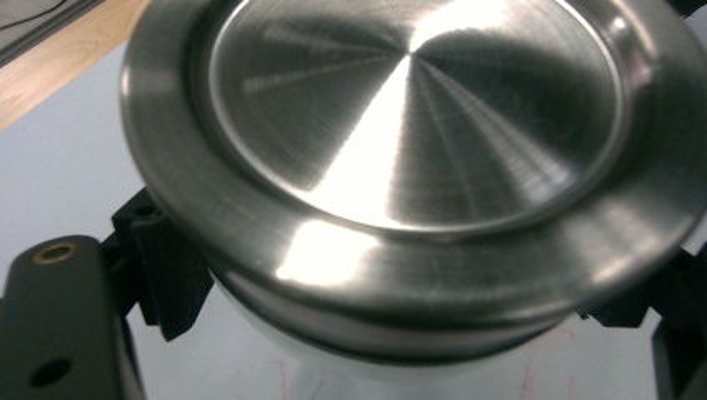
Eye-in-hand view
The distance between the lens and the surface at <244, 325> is 20cm.
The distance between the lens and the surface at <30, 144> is 26cm.
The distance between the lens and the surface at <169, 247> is 8cm.
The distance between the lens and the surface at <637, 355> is 20cm.
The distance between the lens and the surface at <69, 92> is 29cm.
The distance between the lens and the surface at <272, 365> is 19cm.
